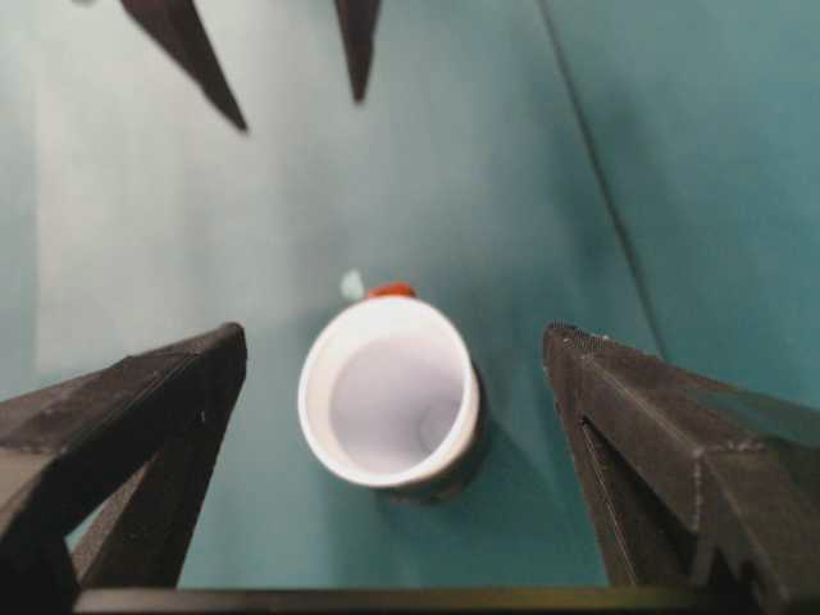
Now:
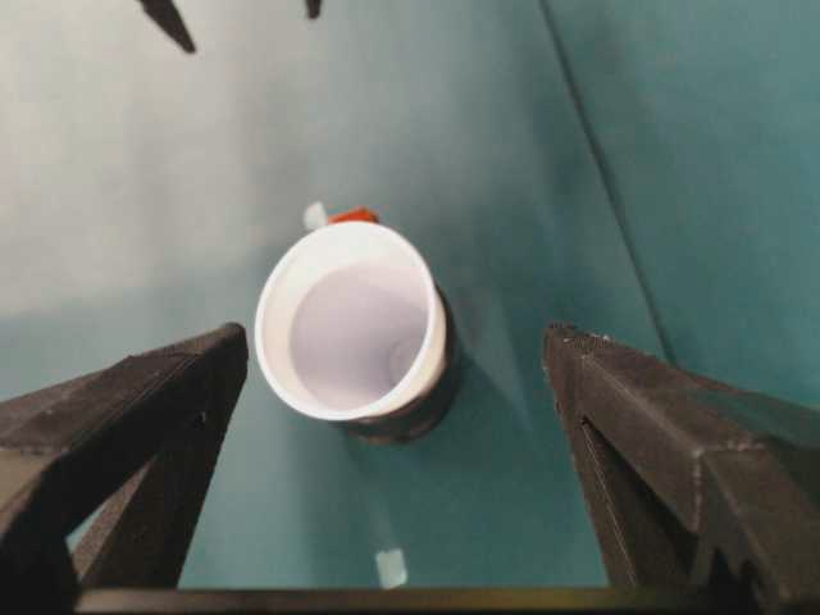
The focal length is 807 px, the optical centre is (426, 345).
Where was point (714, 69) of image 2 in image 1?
[732, 155]
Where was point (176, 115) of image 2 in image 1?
[224, 189]
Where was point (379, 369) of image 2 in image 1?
[413, 438]
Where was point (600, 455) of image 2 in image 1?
on the gripper
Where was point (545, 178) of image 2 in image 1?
[571, 255]
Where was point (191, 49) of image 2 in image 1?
[244, 128]
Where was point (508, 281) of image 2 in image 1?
[535, 352]
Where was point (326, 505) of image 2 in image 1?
[359, 563]
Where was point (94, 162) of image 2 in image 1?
[146, 231]
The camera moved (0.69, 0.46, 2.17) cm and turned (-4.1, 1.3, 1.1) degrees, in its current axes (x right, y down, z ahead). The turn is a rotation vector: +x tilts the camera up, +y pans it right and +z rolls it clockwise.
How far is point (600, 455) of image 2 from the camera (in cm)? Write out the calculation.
Same point in image 1: it moves with the camera, so can't triangulate
Estimated depth ≈ 10.3 cm
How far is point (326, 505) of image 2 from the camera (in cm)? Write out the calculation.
Same point in image 1: (359, 563)
Lens distortion: small
Without the rotation = (359, 563) rotated by (4.1, -1.3, -1.1) degrees = (345, 504)
Parallax in x = 345 - 326 = 19 px
Pixels from centre = 345 - 426 = -81 px
Depth = (focal length × move right - pixels from centre × move ahead) / parallax = (807 × 0.69 - (-81) × 2.17) / 19 = (556.83 - (-175.77)) / 19 = 732.6 / 19 = 38.6 cm
